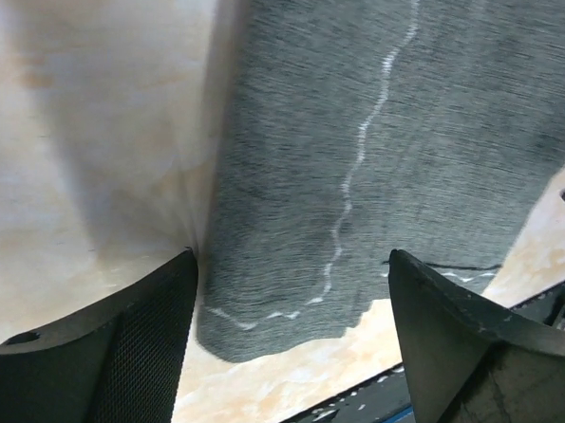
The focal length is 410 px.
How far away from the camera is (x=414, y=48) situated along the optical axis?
142mm

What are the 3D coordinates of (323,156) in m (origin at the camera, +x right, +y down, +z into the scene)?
(0.015, -0.020, 0.145)

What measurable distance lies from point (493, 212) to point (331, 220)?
0.091 m

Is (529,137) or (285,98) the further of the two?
(529,137)

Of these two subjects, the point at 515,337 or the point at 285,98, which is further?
the point at 285,98

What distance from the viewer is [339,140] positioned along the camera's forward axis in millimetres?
146

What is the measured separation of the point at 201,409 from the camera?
20.5 cm

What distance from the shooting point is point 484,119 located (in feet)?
0.557

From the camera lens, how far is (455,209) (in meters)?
0.187

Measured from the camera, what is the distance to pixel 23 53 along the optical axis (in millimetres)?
98

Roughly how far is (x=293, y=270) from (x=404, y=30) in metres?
0.096

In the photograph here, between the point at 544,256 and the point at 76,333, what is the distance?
1.110 feet

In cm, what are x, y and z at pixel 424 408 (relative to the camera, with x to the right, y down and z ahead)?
(3.7, 5.2, 10.6)

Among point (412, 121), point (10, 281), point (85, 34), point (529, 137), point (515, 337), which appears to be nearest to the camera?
point (515, 337)

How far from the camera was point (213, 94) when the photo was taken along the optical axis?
0.408ft

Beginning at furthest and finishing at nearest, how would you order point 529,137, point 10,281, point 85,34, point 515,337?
point 529,137
point 10,281
point 85,34
point 515,337

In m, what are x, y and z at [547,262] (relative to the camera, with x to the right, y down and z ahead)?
(0.213, 0.041, 0.322)

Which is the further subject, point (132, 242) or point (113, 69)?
point (132, 242)

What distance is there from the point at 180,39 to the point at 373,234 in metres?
0.109

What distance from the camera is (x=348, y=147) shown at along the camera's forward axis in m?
0.149

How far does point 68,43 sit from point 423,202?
0.144 meters

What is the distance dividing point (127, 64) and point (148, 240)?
5.8cm

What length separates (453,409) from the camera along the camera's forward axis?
0.088 metres
